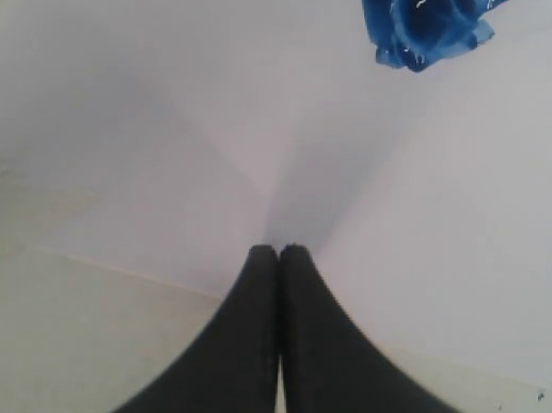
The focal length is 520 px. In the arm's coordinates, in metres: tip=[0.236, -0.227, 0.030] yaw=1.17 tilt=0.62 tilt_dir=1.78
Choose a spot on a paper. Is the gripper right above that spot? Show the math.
Paper: pixel (196, 125)
Going straight down, the gripper lands at: (255, 274)
Gap right in the picture ≈ -0.016 m
Gap up in the picture ≈ 0.036 m
Picture right, in the arm's axes = (cos(yaw), sin(yaw)) = (cos(1.17), sin(1.17)) = (0.390, 0.921)
Picture up, in the arm's axes = (-sin(yaw), cos(yaw)) = (-0.921, 0.390)
Move = gap right × picture right + gap up × picture up = -0.016 × (0.390, 0.921) + 0.036 × (-0.921, 0.390) = (-0.039, -0.001) m
Goal = tip + move = (0.236, -0.227) + (-0.039, -0.001) = (0.197, -0.228) m
Distance to move = √((-0.039)² + (-0.001)²) = 0.039 m
Lined up (within 0.02 m)? 0.039 ≥ 0.02, so no
